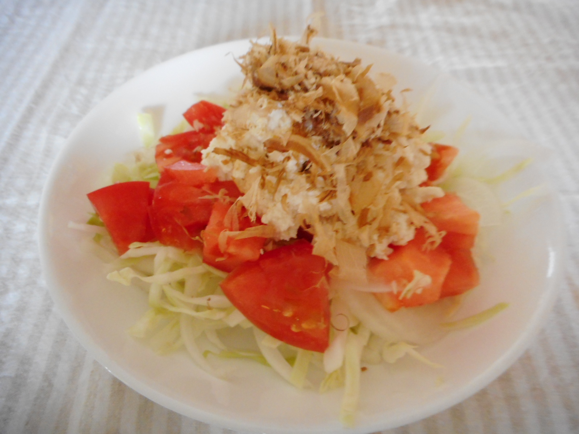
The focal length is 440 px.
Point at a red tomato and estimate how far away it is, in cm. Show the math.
Pixel: (285, 295)
Edge pixels: (245, 263), (329, 334)
Apparent size = √((329 - 245)² + (334 - 263)²) = 110 px
True size ≈ 4.2 cm
Distance = focal length × true size / apparent size = 440 × 4.2 / 110 = 16.8 cm
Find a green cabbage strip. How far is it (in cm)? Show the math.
Pixel: (353, 375)
Edge pixels: (347, 426), (359, 325)
Apparent size = √((359 - 347)² + (426 - 325)²) = 102 px
True size ≈ 3.7 cm
Distance = focal length × true size / apparent size = 440 × 3.7 / 102 = 16.0 cm
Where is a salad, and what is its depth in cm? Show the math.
Pixel: (293, 224)
Edge pixels: (90, 201), (475, 239)
Apparent size = √((475 - 90)² + (239 - 201)²) = 387 px
True size ≈ 15.5 cm
Distance = focal length × true size / apparent size = 440 × 15.5 / 387 = 17.6 cm
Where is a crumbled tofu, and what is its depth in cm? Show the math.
Pixel: (324, 152)
Edge pixels: (242, 68), (436, 242)
Apparent size = √((436 - 242)² + (242 - 68)²) = 261 px
True size ≈ 10.3 cm
Distance = focal length × true size / apparent size = 440 × 10.3 / 261 = 17.4 cm
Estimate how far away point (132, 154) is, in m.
0.23
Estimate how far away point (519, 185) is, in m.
0.20
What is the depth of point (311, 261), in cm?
17.4
